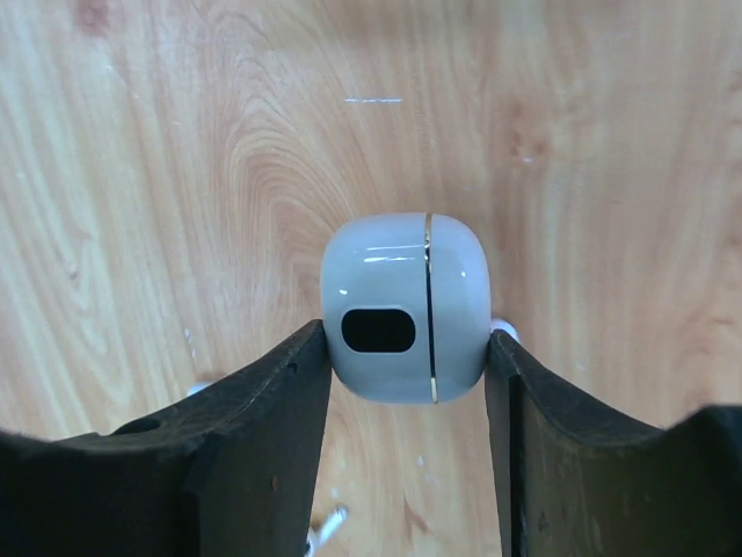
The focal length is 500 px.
The charging case at pixel <402, 273> is roughly 1.7 inches across.
The distance from the camera to the charging case at pixel <402, 273> comes out to 4.8 inches.
